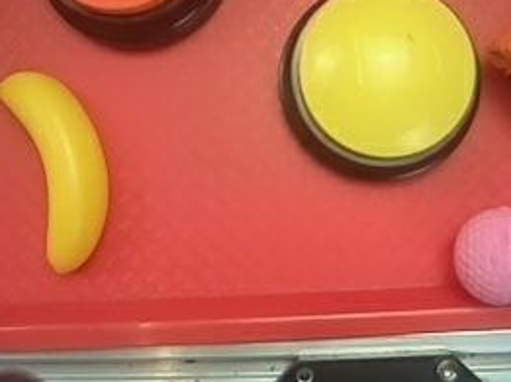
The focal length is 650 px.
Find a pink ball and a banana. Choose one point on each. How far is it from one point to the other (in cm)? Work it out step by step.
Pink ball: pixel (504, 255), depth ≈ 26.4 cm
Banana: pixel (65, 169), depth ≈ 26.3 cm
Difference across the image ≈ 18.3 cm
Depth difference = 26.4 - 26.3 = 0.1 cm
Distance = √(difference across the image² + depth difference²) = √(18.3² + 0.1²) = 18.3 cm
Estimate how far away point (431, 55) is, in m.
0.255
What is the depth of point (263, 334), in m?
0.273
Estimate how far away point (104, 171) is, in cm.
27.2
